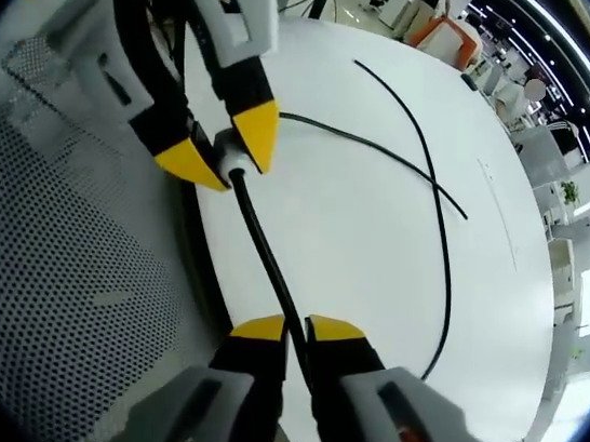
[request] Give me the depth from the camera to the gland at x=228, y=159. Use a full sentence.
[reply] Looking through the camera, the gland at x=228, y=159 is about 10.7 centimetres away.
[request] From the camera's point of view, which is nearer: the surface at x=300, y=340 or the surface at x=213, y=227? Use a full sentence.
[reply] Weighing the surface at x=300, y=340 against the surface at x=213, y=227 for camera distance, the nearer is the surface at x=300, y=340.
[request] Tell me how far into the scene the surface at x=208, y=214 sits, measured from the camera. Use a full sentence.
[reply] Seen from the camera, the surface at x=208, y=214 lies at a depth of 19.2 centimetres.
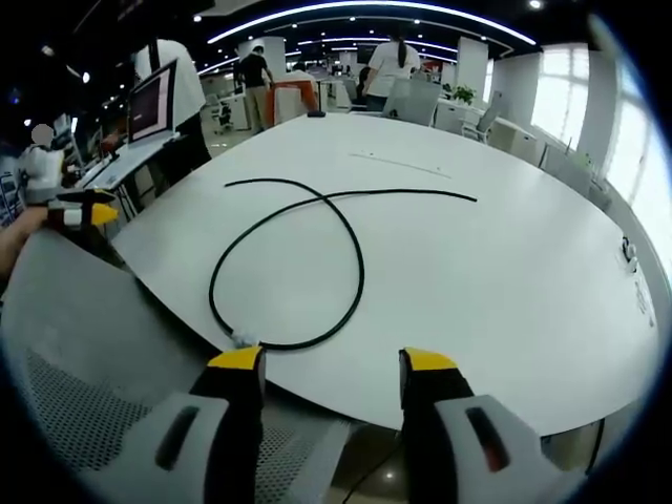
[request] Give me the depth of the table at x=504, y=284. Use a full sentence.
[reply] Looking through the camera, the table at x=504, y=284 is about 27.7 centimetres away.
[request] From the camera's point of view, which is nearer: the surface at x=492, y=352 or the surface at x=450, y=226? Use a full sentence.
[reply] Weighing the surface at x=492, y=352 against the surface at x=450, y=226 for camera distance, the nearer is the surface at x=492, y=352.
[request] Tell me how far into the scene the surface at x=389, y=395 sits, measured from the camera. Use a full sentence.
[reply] Seen from the camera, the surface at x=389, y=395 lies at a depth of 18.8 centimetres.
